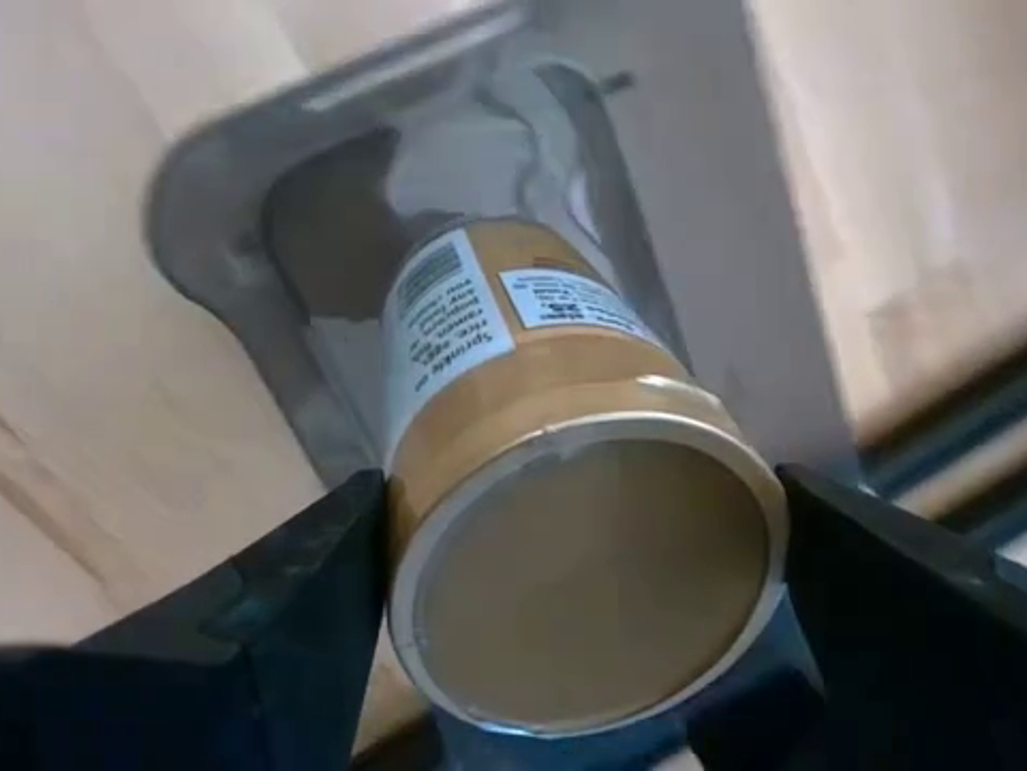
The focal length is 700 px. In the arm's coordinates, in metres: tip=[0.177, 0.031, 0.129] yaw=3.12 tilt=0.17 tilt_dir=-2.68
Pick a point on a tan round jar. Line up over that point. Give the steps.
Tan round jar: pixel (589, 510)
Going straight down, the gripper lands at: (581, 508)
Error right in the picture ≈ -0.003 m
Error up in the picture ≈ 0.007 m
Picture right, in the arm's axes = (cos(yaw), sin(yaw)) = (cos(3.12), sin(3.12)) = (-1.000, 0.022)
Picture up, in the arm's axes = (-sin(yaw), cos(yaw)) = (-0.022, -1.000)
Move = error right × picture right + error up × picture up = -0.003 × (-1.000, 0.022) + 0.007 × (-0.022, -1.000) = (0.003, -0.007) m
New position = tip + move = (0.177, 0.031) + (0.003, -0.007) = (0.180, 0.024) m
Distance to move = √(0.003² + (-0.007)²) = 0.008 m
Already lined up (within 0.02 m)? 0.008 < 0.02, so yes
